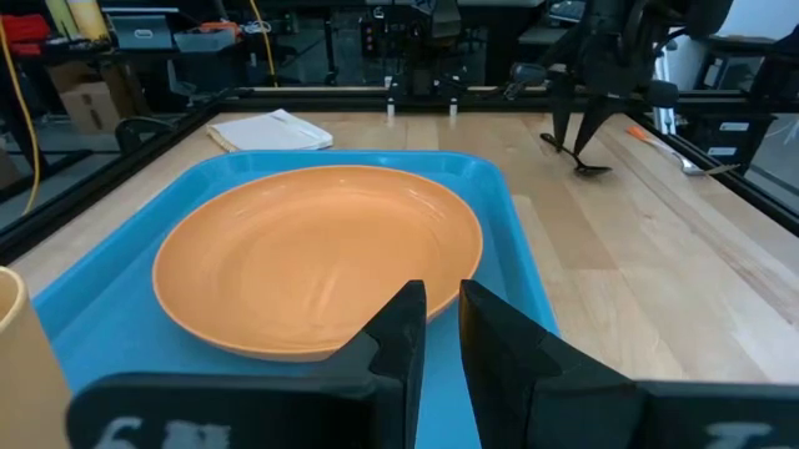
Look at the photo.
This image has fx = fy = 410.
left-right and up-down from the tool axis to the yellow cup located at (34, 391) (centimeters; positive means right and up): -16, -6
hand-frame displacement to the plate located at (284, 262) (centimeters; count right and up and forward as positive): -11, -9, 22
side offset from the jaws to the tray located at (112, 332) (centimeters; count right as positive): -22
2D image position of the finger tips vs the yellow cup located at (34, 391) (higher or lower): higher
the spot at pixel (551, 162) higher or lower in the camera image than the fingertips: higher
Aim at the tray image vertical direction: down
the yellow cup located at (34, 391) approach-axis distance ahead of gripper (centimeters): 3
